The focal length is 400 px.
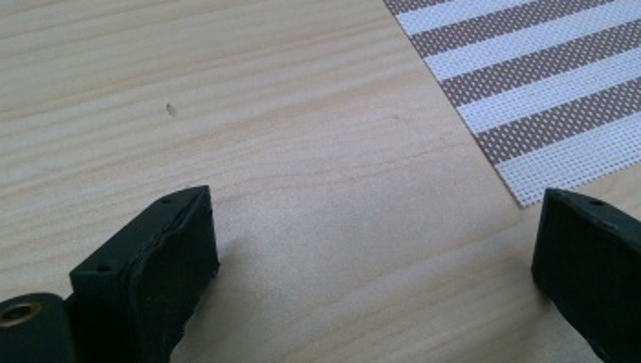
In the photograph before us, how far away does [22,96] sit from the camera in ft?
0.442

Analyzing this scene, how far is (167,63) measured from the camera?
13.9cm

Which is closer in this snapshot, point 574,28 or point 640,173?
point 640,173

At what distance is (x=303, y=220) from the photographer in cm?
10.9

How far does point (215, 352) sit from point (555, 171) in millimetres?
105

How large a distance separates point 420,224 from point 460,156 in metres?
0.026

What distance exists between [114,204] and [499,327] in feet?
0.351

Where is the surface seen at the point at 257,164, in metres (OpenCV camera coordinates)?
(-0.018, -0.005, 0.118)

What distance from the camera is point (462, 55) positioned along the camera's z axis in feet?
0.444

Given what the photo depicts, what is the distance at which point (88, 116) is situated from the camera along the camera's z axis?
0.129 metres

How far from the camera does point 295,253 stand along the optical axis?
4.11 inches

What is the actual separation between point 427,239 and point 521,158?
0.039 meters

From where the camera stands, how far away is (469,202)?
109mm

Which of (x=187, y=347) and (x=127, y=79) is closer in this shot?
(x=187, y=347)

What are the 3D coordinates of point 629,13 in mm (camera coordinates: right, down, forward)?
(115, -63, 143)

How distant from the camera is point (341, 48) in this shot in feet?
0.458

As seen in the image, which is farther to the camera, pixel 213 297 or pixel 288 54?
pixel 288 54

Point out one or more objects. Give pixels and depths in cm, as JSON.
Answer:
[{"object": "table", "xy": [229, 88], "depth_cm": 13.3}]
